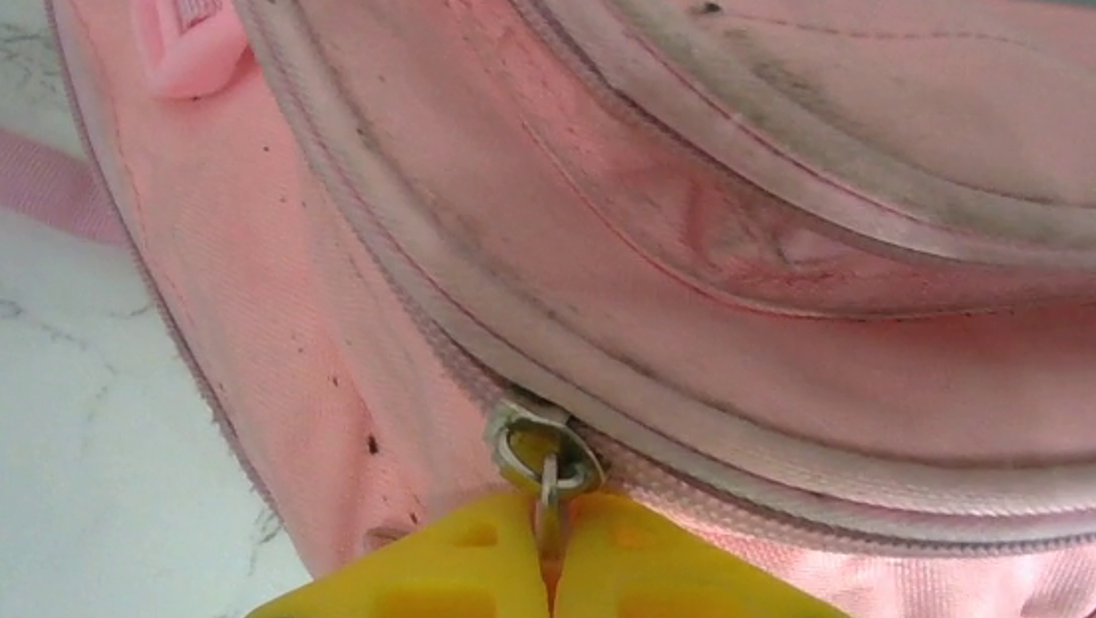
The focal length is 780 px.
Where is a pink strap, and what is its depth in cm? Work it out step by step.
Position in the image: (16, 173)
Edges: (6, 207), (29, 139)
Apparent size = sqrt((29 - 6)^2 + (207 - 139)^2) = 72 px
Real size: about 2.1 cm
Depth = focal length * real size / apparent size = 780 * 2.1 / 72 = 22.8 cm
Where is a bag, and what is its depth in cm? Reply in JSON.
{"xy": [731, 159], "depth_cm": 8.0}
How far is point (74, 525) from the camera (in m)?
0.207
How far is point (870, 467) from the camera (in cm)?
7.7
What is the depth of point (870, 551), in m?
0.082
